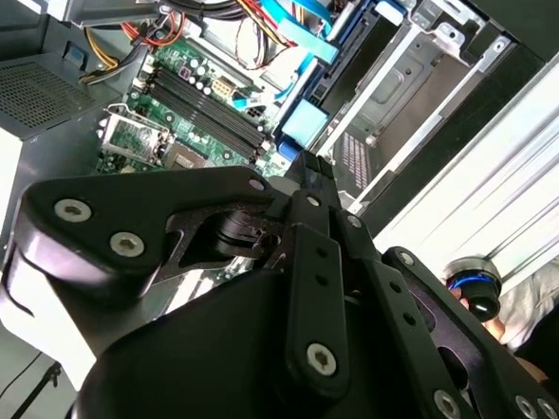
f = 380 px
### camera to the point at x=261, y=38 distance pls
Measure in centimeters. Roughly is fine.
The camera is 34 cm from the point at x=261, y=38.

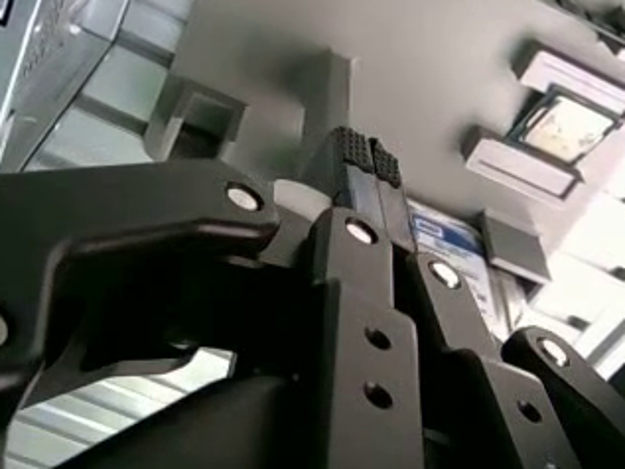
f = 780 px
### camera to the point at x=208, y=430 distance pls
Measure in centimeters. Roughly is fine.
The camera is 8 cm from the point at x=208, y=430.

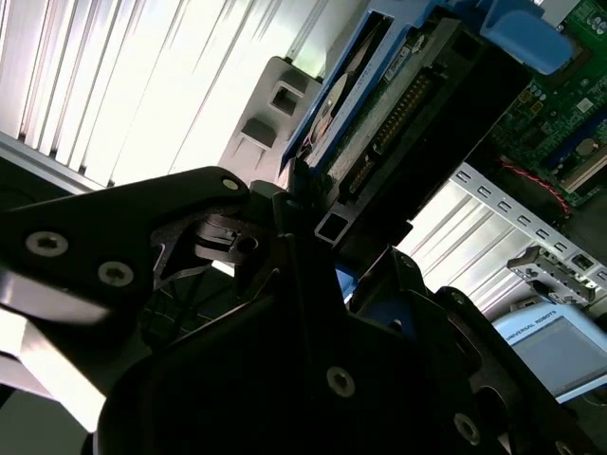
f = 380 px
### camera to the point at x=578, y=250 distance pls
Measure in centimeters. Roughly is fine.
The camera is 31 cm from the point at x=578, y=250.

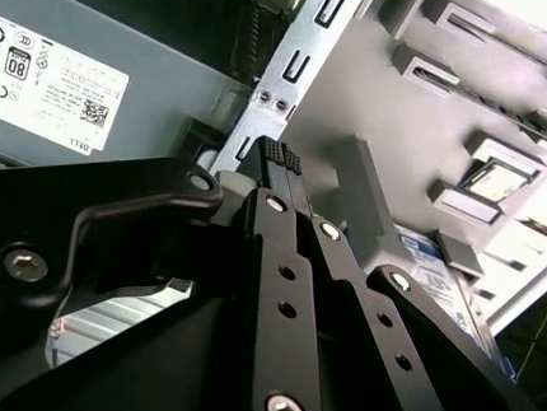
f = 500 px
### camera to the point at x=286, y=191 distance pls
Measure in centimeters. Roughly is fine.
The camera is 14 cm from the point at x=286, y=191.

